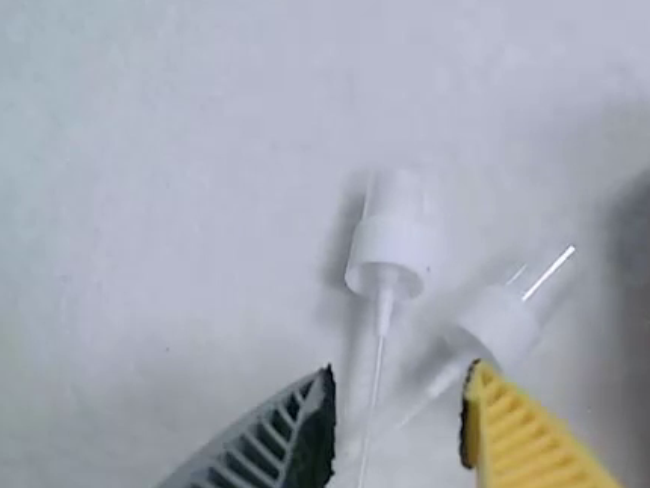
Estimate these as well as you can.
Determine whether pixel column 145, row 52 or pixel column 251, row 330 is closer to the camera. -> pixel column 251, row 330
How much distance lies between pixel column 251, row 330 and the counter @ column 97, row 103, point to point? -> 4.9 inches
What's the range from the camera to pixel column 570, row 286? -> 8.7 inches
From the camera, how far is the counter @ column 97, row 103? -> 11.4 inches
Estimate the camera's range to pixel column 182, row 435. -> 8.6 inches
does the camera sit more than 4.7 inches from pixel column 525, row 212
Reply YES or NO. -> YES
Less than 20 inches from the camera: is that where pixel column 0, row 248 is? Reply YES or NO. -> YES
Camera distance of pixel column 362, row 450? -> 8.3 inches
